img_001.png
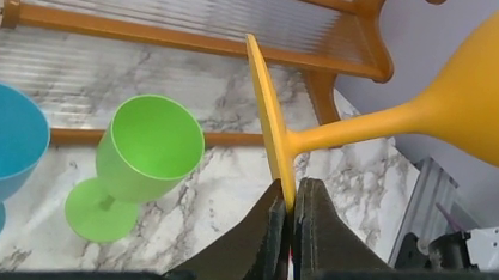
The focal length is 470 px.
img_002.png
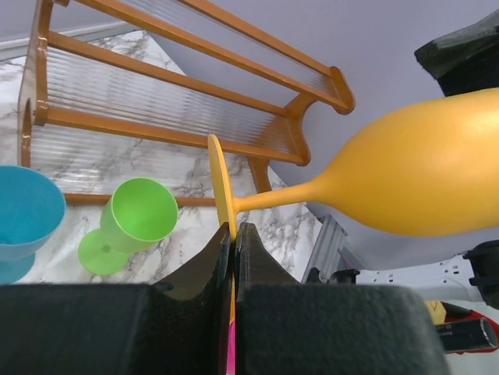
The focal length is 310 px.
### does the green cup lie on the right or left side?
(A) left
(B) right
A

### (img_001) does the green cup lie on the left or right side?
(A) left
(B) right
A

